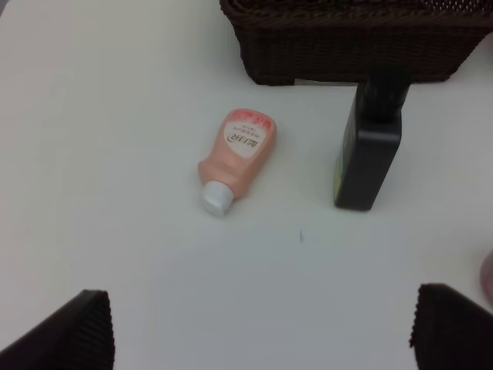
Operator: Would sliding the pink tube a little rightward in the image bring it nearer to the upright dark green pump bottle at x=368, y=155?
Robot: yes
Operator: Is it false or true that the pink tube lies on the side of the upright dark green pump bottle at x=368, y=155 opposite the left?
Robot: false
